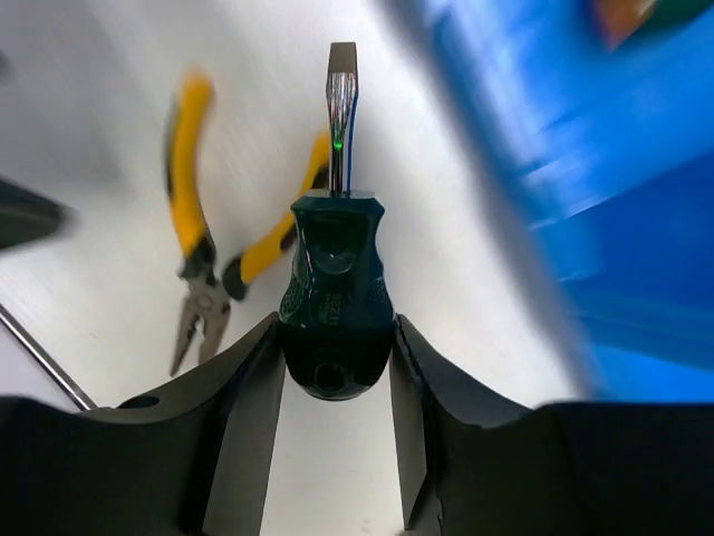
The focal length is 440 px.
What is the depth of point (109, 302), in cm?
24.6
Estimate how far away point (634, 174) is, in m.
0.19
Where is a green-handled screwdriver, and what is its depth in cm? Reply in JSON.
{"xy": [336, 307], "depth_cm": 12.2}
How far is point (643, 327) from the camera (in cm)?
21.6
